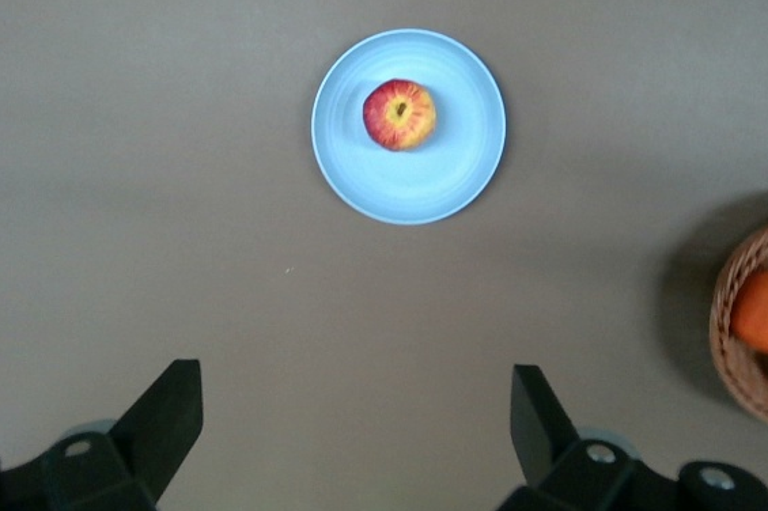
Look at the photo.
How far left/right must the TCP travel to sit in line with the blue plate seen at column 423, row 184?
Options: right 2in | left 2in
right 2in
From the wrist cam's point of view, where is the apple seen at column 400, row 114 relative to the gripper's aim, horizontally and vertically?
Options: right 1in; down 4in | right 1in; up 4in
right 1in; up 4in
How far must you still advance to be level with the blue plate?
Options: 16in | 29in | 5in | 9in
16in
